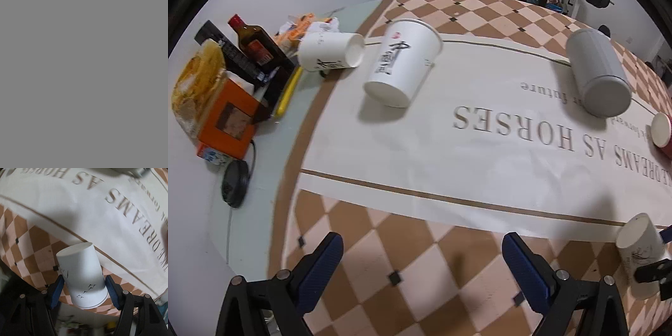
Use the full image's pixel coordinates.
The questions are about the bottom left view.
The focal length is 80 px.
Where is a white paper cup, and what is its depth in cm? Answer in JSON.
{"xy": [81, 275], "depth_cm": 8.8}
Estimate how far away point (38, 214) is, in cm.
10.8
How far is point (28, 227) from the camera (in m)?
0.119
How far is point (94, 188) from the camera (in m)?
0.086
